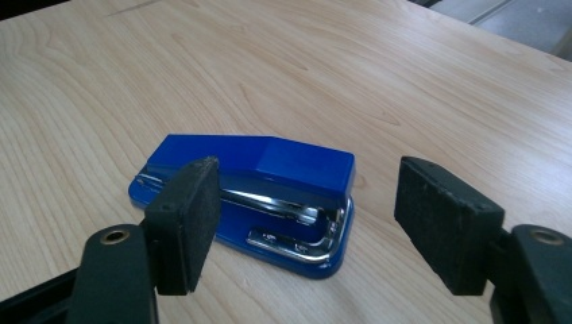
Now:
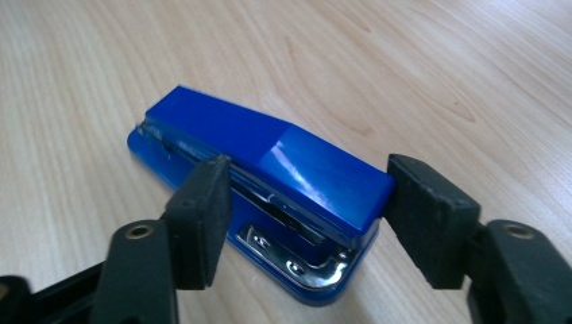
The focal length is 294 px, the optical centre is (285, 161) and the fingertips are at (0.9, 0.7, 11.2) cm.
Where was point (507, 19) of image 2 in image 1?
[411, 45]
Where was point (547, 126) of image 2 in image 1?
[454, 119]
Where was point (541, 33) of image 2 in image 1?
[437, 52]
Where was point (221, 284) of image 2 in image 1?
[218, 289]
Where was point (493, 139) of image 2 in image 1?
[416, 136]
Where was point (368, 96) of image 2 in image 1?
[314, 119]
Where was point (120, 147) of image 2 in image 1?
[110, 196]
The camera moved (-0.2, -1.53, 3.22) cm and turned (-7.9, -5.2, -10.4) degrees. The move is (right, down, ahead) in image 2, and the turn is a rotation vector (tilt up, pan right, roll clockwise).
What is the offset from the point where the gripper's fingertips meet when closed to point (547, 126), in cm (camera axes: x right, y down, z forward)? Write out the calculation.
In image 1: (454, 119)
Lens distortion: small
With the camera's turn undone = (454, 119) rotated by (7.9, 5.2, 10.4) degrees = (505, 110)
Disparity in x = 505 − 547 = -42 px
Pixels from centre = 505 − 285 = 220 px
Depth = (focal length × move right − pixels from centre × move ahead) / disparity = (294 × (-0.2) − 220 × 3.22) / (-42) = (-58.8 − 708.4) / (-42) = -767.2 / (-42) = 18.3 cm
Right of the camera = (x − centre x) × depth / focal length = (547 − 285) × 18.3 / 294 = 16.3 cm
Down from the camera = (y − centre y) × depth / focal length = (126 − 161) × 18.3 / 294 = -2.2 cm
From the fingertips = (right, down, depth) − fingertips = (16.3, -2.2, 18.3) − (0.9, 0.7, 11.2) = (15.4, -2.9, 7.1) cm
Would closing now pinch that exact spot? no
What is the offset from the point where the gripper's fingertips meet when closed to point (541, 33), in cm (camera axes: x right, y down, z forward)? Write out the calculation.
In image 1: (437, 52)
Lens distortion: small
With the camera's turn undone = (437, 52) rotated by (7.9, 5.2, 10.4) degrees = (507, 31)
Disparity in x = 507 − 541 = -34 px
Pixels from centre = 507 − 285 = 222 px
Depth = (focal length × move right − pixels from centre × move ahead) / disparity = (294 × (-0.2) − 222 × 3.22) / (-34) = (-58.8 − 714.84) / (-34) = -773.64 / (-34) = 22.8 cm
Right of the camera ≈ 20.0 cm
Down from the camera ≈ -10.0 cm
From the fingertips = (right, down, depth) − fingertips = (20.0, -10.0, 22.8) − (0.9, 0.7, 11.2) = (19.1, -10.7, 11.6) cm
Would closing now pinch that exact spot? no
